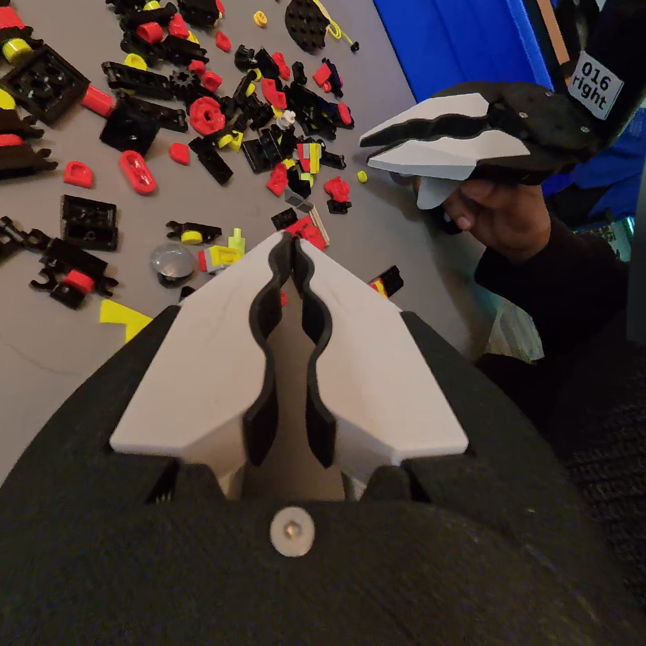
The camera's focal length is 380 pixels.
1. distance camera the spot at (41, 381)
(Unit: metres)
0.10
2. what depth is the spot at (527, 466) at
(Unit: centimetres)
7
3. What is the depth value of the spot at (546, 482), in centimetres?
7
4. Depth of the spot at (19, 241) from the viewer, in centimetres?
10
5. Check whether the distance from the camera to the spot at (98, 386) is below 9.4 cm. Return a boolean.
true
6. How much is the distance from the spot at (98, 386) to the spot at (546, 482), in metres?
0.08
